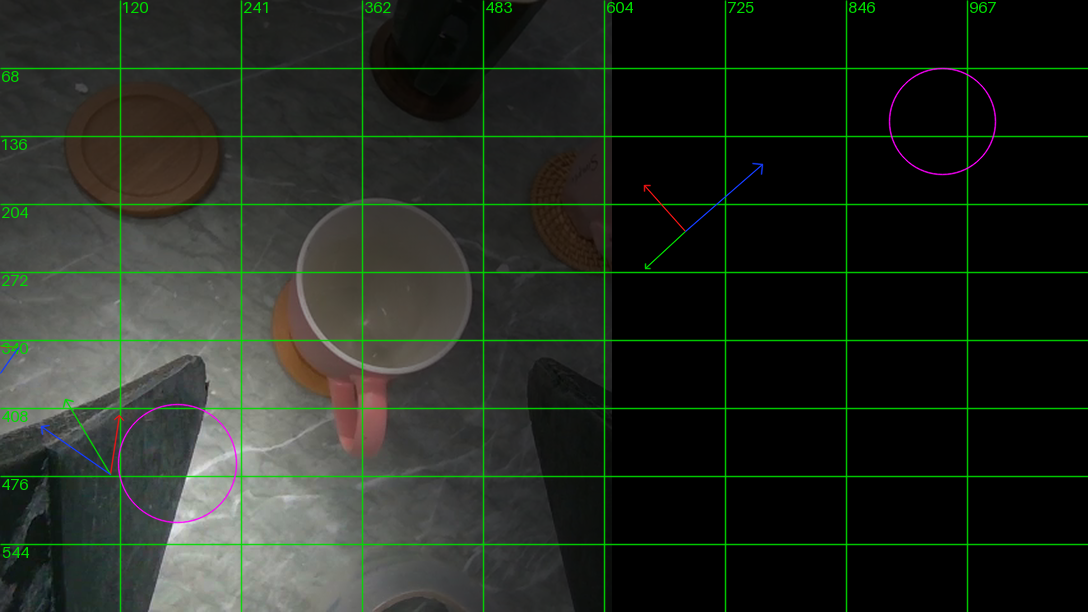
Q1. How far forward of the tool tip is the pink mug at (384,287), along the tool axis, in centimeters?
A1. Approximately 13.6 cm

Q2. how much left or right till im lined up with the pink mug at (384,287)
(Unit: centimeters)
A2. 0.3 cm to the right

